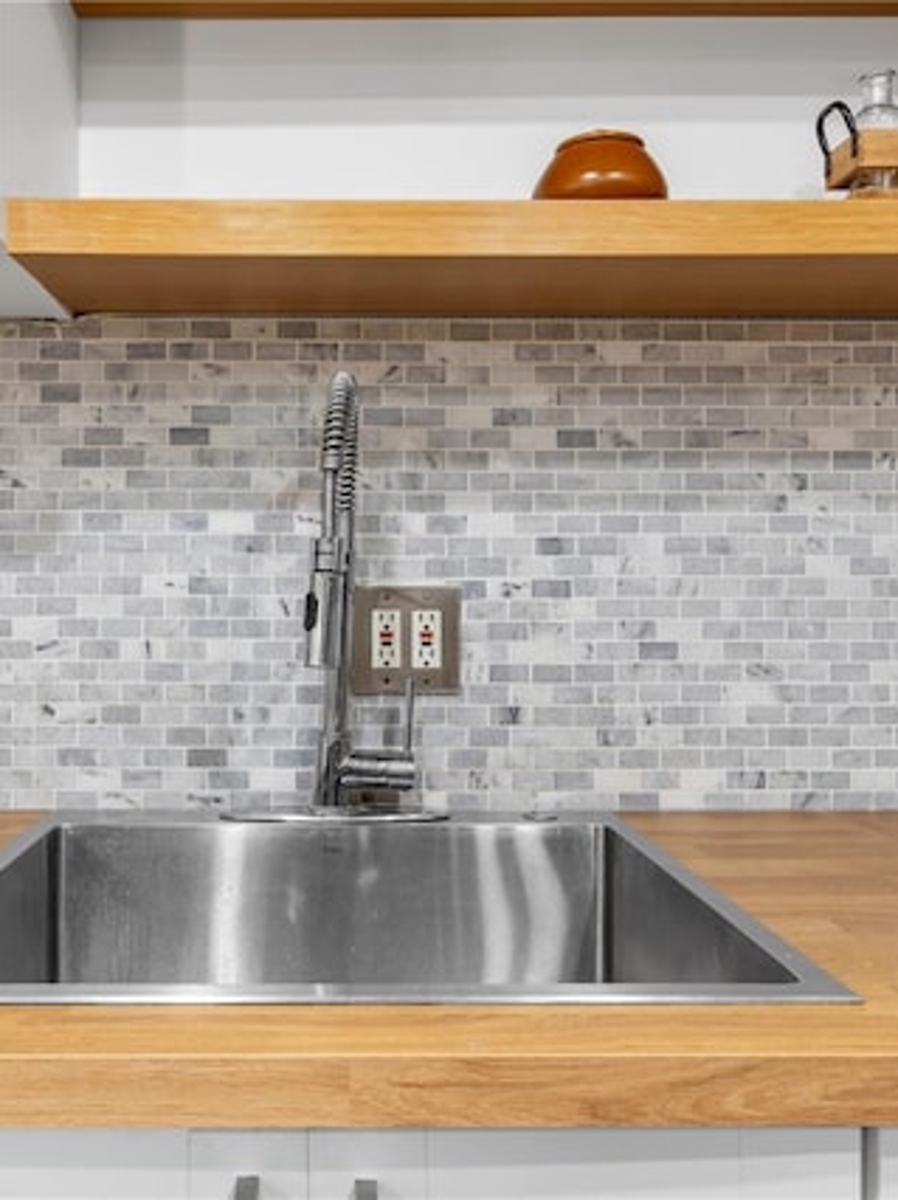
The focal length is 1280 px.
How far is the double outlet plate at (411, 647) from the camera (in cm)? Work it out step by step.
Edge pixels: (349, 641), (460, 641)
True size ≈ 12.8 cm
Size in pixels = 460 - 349 = 111 px
Distance = focal length · true size / size in pixels = 1280 · 12.8 / 111 = 147.6 cm
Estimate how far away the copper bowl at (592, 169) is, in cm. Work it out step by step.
Edge pixels: (533, 190), (668, 190)
True size ≈ 13.6 cm
Size in pixels = 668 - 533 = 135 px
Distance = focal length · true size / size in pixels = 1280 · 13.6 / 135 = 128.9 cm
